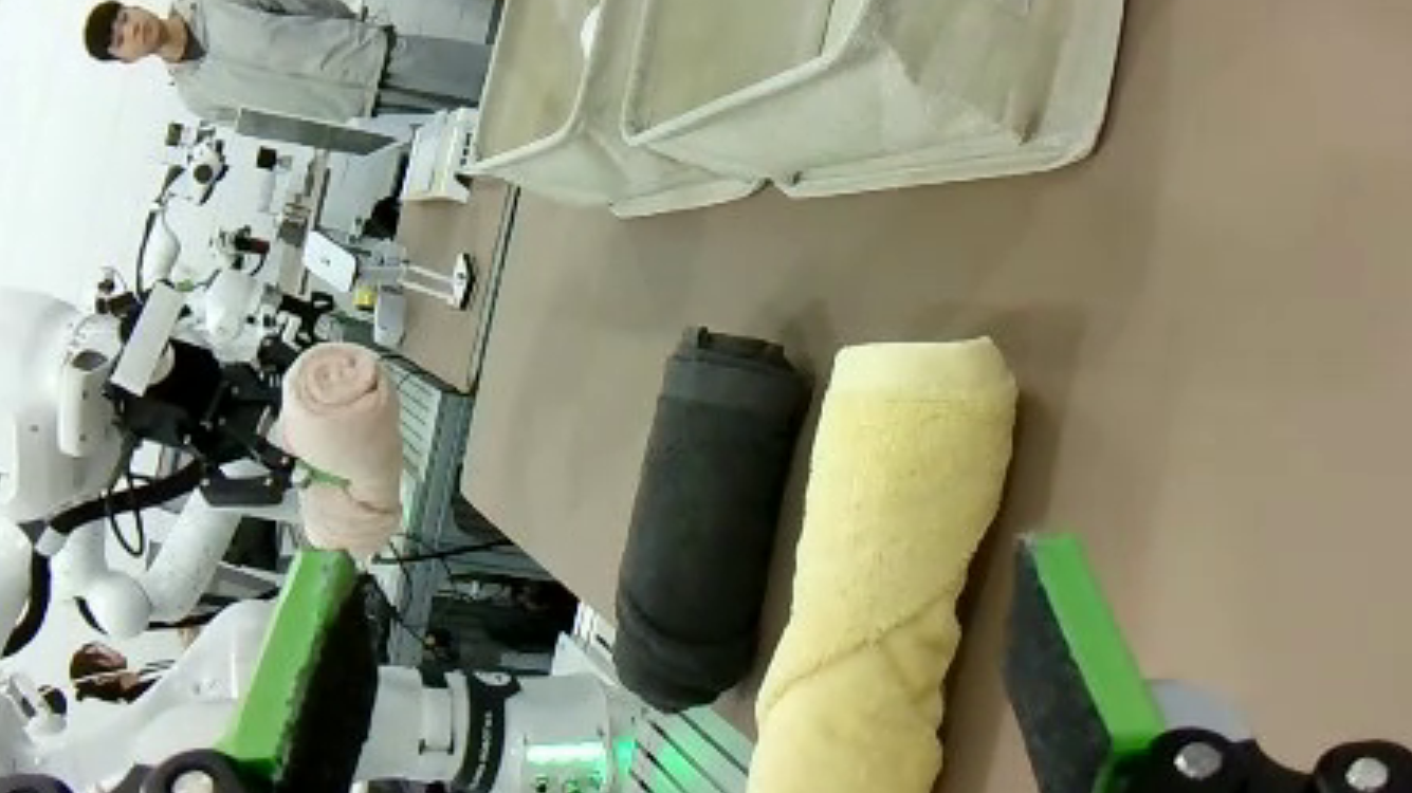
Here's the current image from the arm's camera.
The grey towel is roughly 8.0 cm across.
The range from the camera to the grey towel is 59.5 cm.
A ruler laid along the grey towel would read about 21.3 cm.
